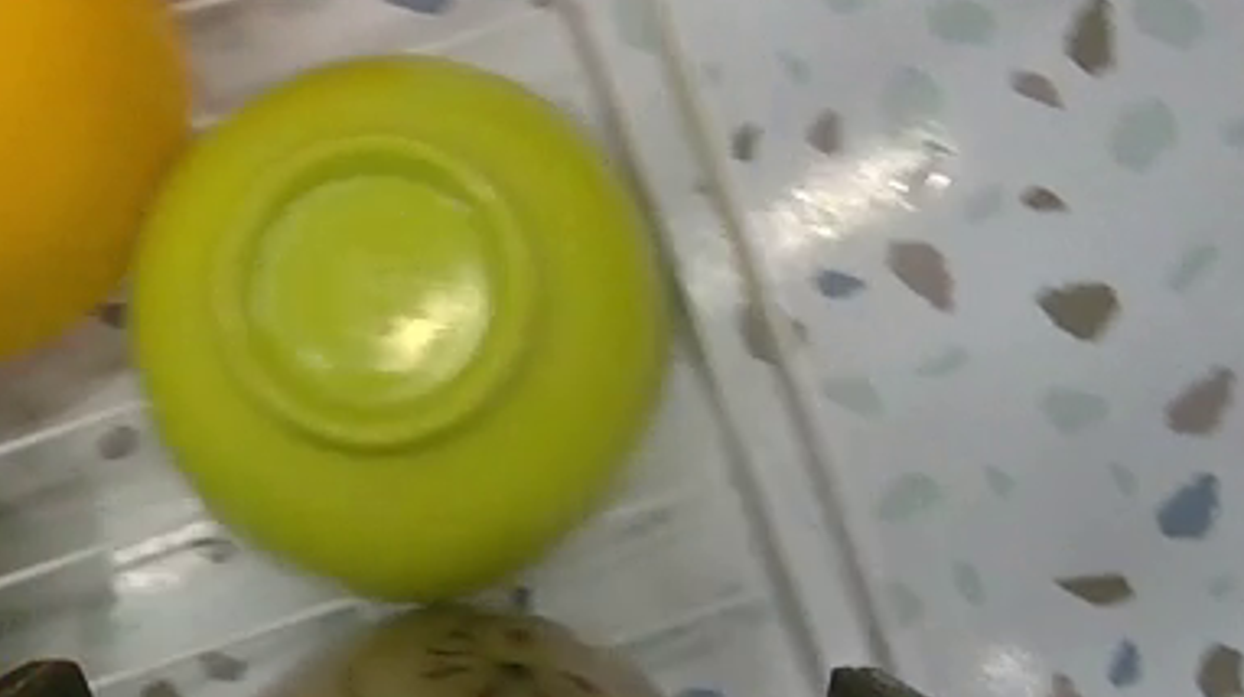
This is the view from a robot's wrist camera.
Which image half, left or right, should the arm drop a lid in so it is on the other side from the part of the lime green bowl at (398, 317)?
right
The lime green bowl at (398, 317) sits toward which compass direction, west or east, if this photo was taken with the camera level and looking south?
east
